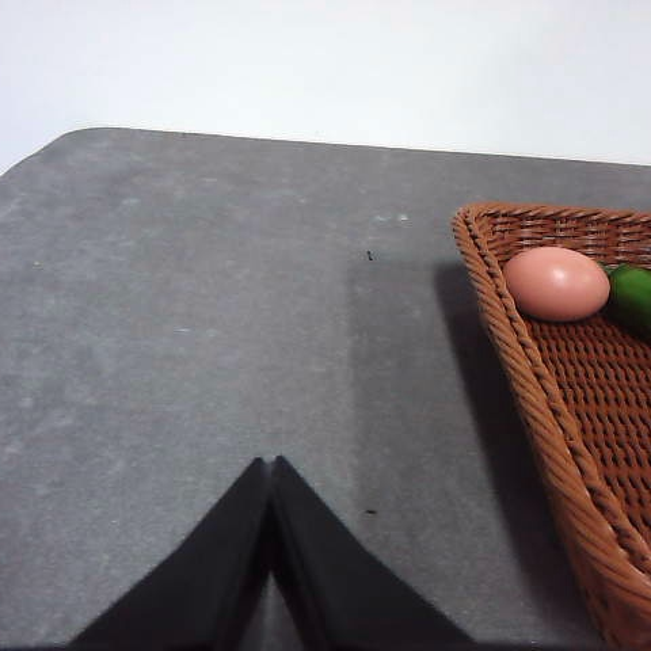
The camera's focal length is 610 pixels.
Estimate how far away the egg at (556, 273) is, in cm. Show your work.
Real size ≈ 4.4 cm
Edge pixels: (556, 247), (556, 320)
Size in pixels = 320 - 247 = 73 px
Distance = focal length · real size / size in pixels = 610 · 4.4 / 73 = 36.8 cm
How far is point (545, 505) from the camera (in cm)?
27.3
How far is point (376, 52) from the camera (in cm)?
65.1
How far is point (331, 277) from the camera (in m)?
0.443
